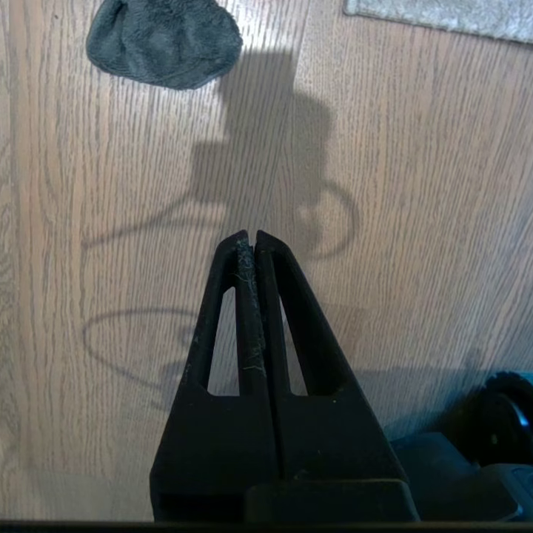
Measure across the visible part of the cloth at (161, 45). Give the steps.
Physical span ≈ 13.1 cm
Opposite edges: (86, 45), (242, 45)
Span in the image = 242 - 86 = 156 px
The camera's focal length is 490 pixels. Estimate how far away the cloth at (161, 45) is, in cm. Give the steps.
Depth = focal length · physical span / span in the image = 490 · 13.1 / 156 = 41.1 cm
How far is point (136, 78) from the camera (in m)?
0.414
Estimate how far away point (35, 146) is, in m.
0.463
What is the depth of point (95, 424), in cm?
60.1
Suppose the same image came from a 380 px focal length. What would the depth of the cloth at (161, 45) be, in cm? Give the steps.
Depth = focal length · physical span / span in the image = 380 · 13.1 / 156 = 31.9 cm
